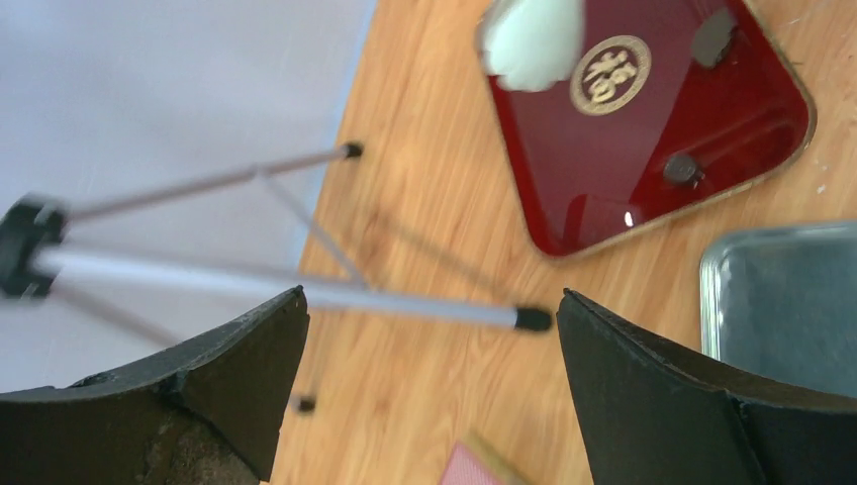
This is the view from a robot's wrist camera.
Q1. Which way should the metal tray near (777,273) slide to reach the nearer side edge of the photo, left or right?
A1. right

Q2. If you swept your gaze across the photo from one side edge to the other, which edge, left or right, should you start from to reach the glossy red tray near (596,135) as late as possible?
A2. left

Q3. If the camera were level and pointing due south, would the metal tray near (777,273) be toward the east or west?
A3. west

